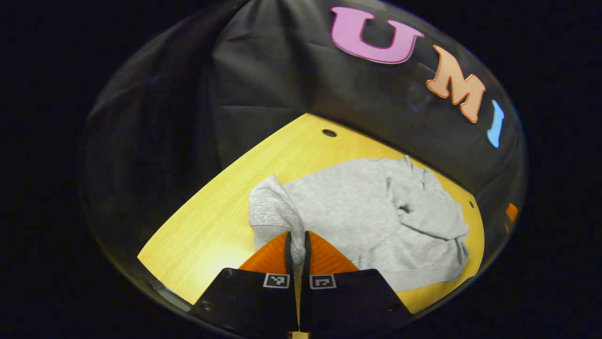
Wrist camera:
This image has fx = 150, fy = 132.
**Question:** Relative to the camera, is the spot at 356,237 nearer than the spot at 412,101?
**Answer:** Yep.

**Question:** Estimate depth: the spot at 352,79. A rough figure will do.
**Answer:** Maybe 389 millimetres.

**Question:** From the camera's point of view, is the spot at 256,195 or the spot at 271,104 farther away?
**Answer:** Farther: the spot at 271,104

